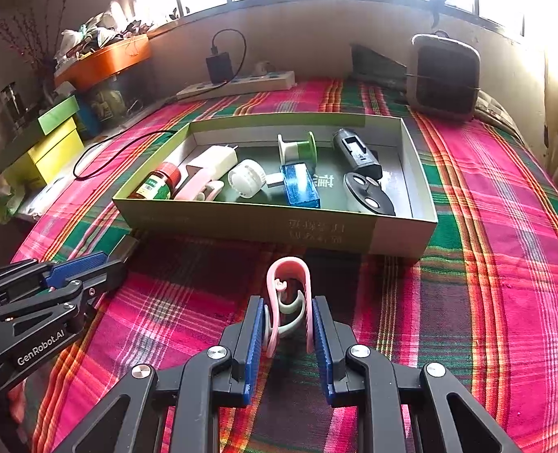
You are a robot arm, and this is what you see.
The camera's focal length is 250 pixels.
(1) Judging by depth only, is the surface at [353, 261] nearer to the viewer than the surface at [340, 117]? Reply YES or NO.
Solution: YES.
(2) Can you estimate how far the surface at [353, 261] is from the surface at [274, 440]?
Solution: 4.5 in.
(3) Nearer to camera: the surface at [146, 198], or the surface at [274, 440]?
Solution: The surface at [274, 440].
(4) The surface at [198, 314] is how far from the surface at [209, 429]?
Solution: 3.9 in.
